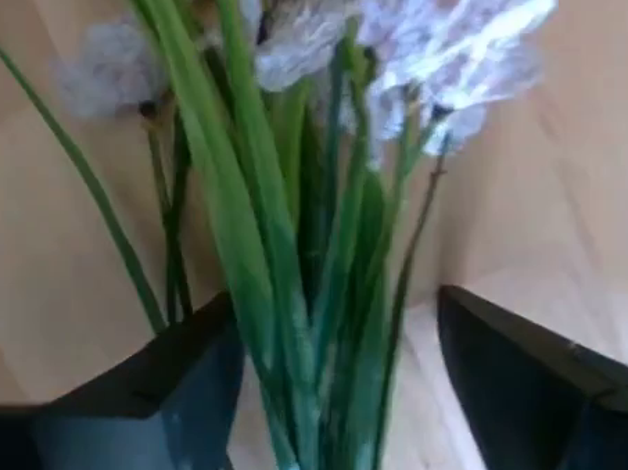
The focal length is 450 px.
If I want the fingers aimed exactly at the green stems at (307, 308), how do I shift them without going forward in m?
left: 0.007, up: 0.010

